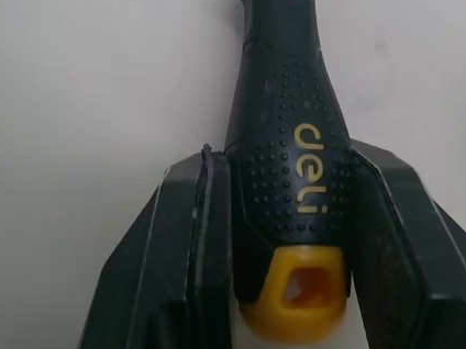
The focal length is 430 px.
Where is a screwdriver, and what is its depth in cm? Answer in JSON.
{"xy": [289, 145], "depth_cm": 8.0}
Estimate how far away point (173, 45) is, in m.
0.111
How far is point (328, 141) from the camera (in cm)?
8.2
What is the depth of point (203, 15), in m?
0.113
